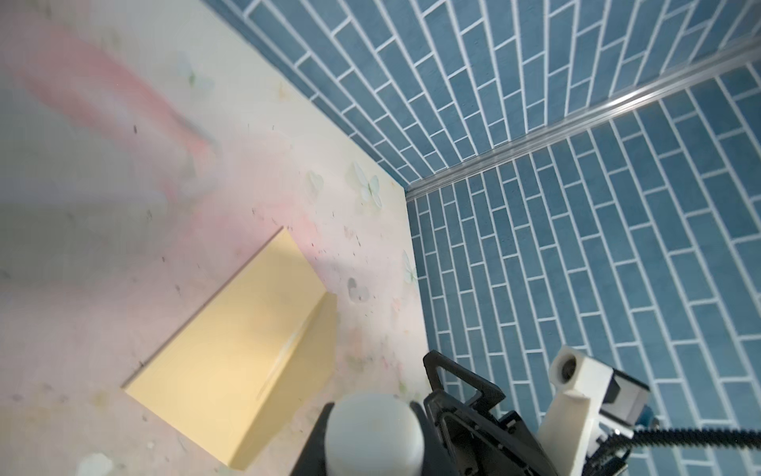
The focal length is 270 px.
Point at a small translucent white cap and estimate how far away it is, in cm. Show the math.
Location: (373, 433)
Edges: (326, 434), (422, 434)
Apparent span = 422 - 326 = 96 px
True span: about 2.3 cm
Depth = focal length * true span / apparent span = 270 * 2.3 / 96 = 6.5 cm
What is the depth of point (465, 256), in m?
0.738
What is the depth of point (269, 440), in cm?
27.7
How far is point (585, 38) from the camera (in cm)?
46.0
